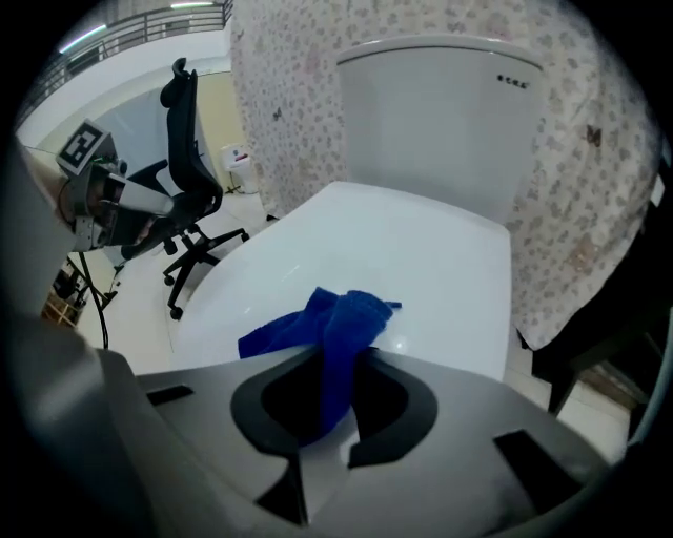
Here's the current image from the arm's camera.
Operator: Checking: how far is the blue cloth @ (334,334) from my camera right now, in inches?
Robot: Approximately 3.5 inches
Operator: Tell me: the lid @ (421,263) or the spot at (189,240), which is nearer the camera?
Robot: The lid @ (421,263)
Operator: Depth order question: does the spot at (256,225) come after the spot at (326,239) going away from the camera?
Robot: Yep
